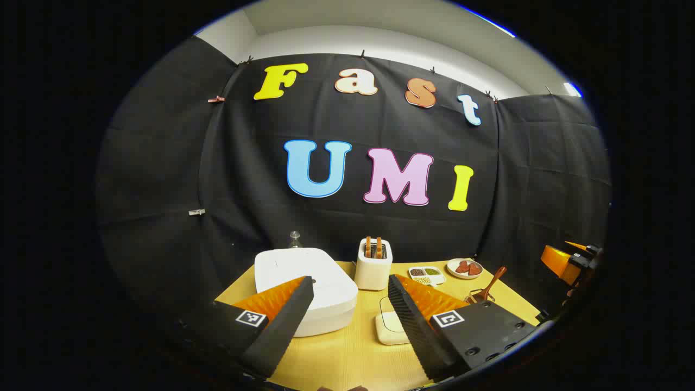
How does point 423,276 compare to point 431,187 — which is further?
point 431,187

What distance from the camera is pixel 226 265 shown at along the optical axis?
29.97 inches

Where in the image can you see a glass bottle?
(294, 238)

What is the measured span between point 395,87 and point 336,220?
89.2 centimetres

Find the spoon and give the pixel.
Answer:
(493, 281)

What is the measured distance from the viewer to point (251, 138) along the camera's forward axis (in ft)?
2.47

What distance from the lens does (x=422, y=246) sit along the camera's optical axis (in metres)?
0.84

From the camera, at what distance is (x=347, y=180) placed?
0.82 m

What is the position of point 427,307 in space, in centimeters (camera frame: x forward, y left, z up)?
(8.3, -5.1, -7.9)

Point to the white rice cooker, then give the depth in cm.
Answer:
(332,295), 31.8 cm

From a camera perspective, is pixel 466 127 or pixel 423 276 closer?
pixel 423 276

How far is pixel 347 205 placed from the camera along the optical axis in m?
0.83

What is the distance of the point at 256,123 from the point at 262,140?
0.429ft

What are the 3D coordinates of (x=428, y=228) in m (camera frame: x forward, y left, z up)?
(0.839, -0.422, -0.180)

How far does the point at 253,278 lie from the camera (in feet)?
1.81

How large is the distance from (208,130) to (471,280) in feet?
5.23

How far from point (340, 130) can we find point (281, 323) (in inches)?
32.91

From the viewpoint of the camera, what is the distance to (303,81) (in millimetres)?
736

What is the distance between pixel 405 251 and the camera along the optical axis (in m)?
0.84

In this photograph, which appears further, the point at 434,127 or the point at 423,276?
the point at 434,127
